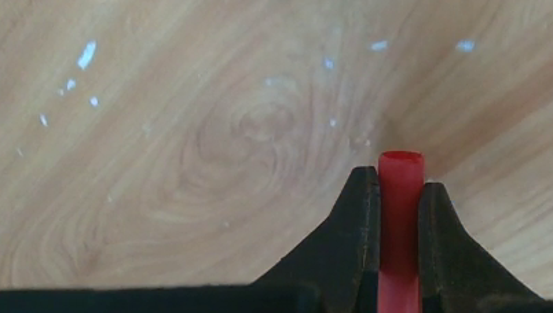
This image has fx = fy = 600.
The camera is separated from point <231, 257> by 18.8 cm.
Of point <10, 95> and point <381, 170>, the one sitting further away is point <10, 95>.
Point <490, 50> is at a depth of 13.5 cm.
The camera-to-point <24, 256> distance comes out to 21.3 cm.
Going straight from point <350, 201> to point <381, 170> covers 1.7 cm.
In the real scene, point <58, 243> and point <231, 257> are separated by 5.7 cm, point to point.
